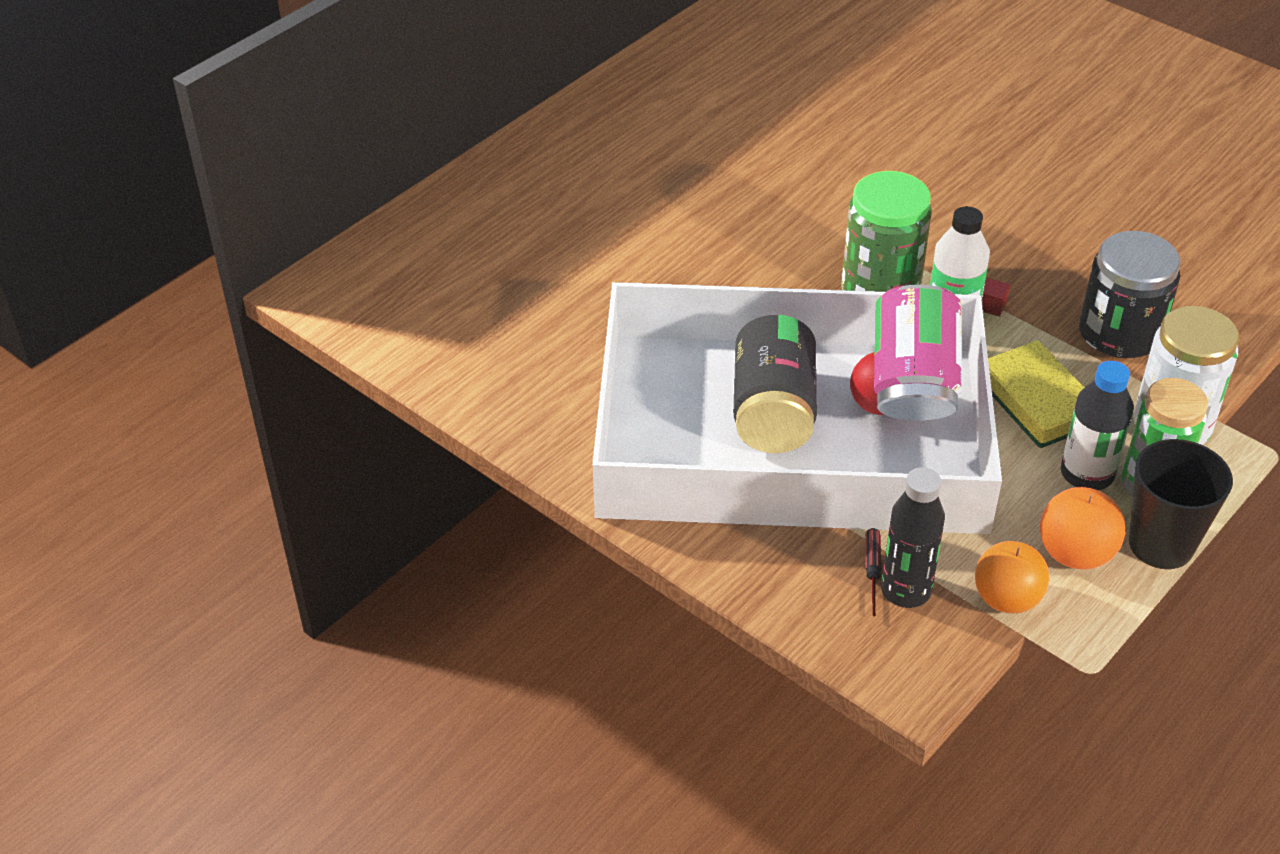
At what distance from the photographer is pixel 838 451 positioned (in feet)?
5.70

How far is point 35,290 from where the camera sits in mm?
2643

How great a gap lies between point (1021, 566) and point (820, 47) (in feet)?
3.04

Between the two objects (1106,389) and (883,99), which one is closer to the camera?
(1106,389)

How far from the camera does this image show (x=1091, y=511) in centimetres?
159.0

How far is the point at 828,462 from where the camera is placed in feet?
5.67

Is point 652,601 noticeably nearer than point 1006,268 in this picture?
No

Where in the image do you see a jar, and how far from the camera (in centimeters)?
[1129,293], 176.8 centimeters

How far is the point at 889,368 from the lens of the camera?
65.36 inches

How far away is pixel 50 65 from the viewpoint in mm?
2469

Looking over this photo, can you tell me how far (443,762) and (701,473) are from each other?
0.76 m

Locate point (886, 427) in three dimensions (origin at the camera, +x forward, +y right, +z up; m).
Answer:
(1.761, 0.249, -0.001)

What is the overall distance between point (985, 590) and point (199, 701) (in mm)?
1149

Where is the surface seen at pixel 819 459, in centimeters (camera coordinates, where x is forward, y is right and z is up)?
(173.1, 17.9, -3.2)

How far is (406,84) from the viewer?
6.413 feet

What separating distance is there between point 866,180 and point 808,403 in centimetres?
28.1

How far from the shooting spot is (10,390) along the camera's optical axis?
8.796 ft
